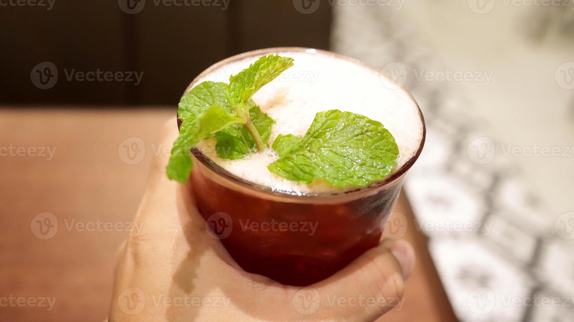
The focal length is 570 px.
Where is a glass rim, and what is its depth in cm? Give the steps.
Pixel: (284, 195)
Edge pixels: (177, 124), (413, 164)
Span in the image = sqrt((413 - 177)^2 + (164 - 124)^2) = 239 px
True span: about 7.7 cm
Distance from the camera = focal length * true span / span in the image = 570 * 7.7 / 239 = 18.4 cm
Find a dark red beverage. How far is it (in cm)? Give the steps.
Pixel: (291, 218)
Edge pixels: (197, 203), (381, 234)
Span in the image = sqrt((381 - 197)^2 + (234 - 203)^2) = 187 px
True span: about 6.5 cm
Distance from the camera = focal length * true span / span in the image = 570 * 6.5 / 187 = 19.8 cm
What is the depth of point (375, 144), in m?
0.191
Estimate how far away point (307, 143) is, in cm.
19.1
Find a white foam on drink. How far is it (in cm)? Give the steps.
Pixel: (314, 98)
Edge pixels: (198, 145), (410, 96)
Span in the image = sqrt((410 - 198)^2 + (145 - 96)^2) = 218 px
True span: about 8.1 cm
Distance from the camera = focal length * true span / span in the image = 570 * 8.1 / 218 = 21.2 cm
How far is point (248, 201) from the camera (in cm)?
18.9
